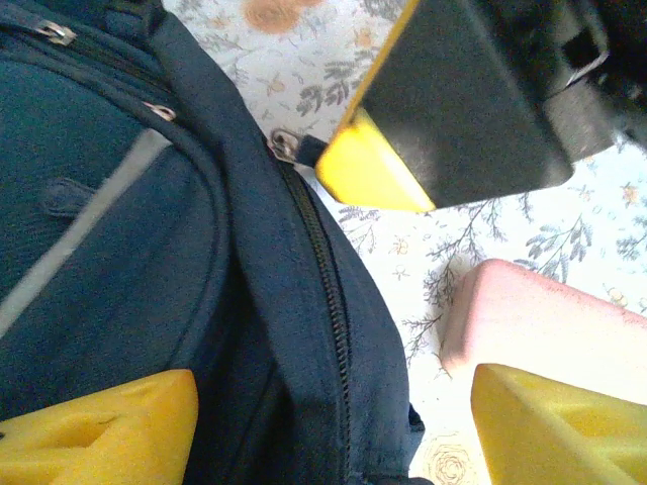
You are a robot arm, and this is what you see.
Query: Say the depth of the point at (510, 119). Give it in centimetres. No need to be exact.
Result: Approx. 9 centimetres
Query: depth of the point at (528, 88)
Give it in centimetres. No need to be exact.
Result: Approx. 9 centimetres
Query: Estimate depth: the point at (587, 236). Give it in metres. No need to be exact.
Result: Approx. 0.27 metres
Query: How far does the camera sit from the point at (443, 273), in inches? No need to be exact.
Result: Approx. 10 inches
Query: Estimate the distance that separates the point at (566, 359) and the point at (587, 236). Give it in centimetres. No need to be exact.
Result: Approx. 11 centimetres
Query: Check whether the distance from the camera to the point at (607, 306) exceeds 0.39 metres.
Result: No
